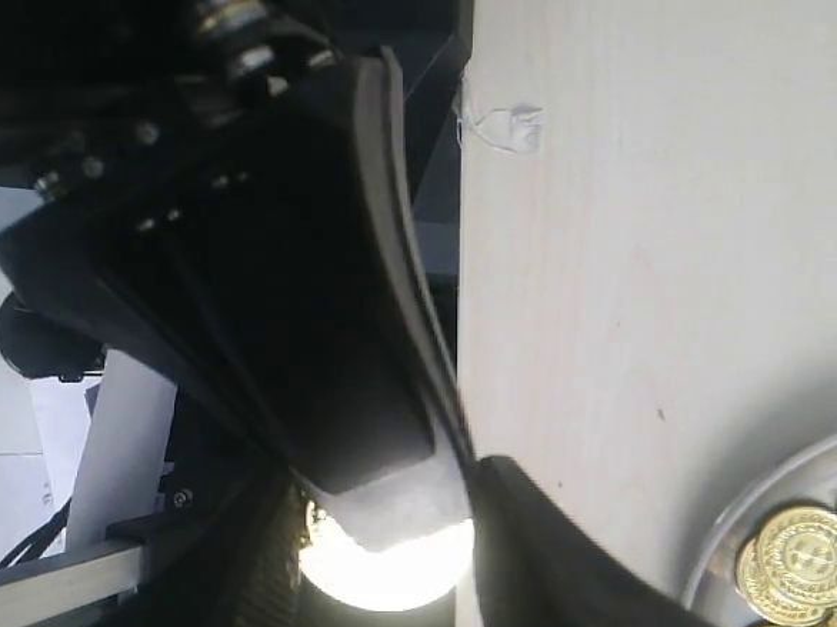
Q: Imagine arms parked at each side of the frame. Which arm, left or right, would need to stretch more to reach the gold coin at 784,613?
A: Left.
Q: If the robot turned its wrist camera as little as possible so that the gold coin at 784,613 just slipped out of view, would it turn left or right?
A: Left.
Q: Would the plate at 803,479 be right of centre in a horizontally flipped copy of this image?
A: No.
